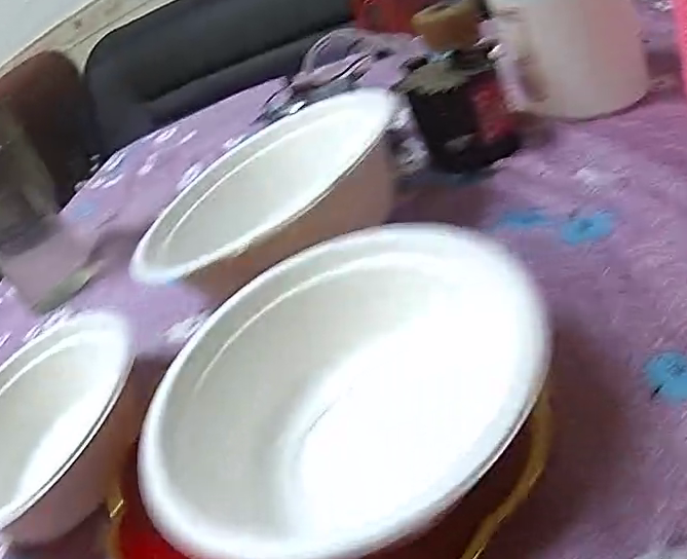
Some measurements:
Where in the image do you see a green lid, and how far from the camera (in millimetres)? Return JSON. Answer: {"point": null, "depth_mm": null}
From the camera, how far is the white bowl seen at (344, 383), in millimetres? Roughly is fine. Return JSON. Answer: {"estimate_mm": 233}
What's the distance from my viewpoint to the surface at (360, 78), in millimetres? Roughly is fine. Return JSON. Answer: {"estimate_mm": 387}
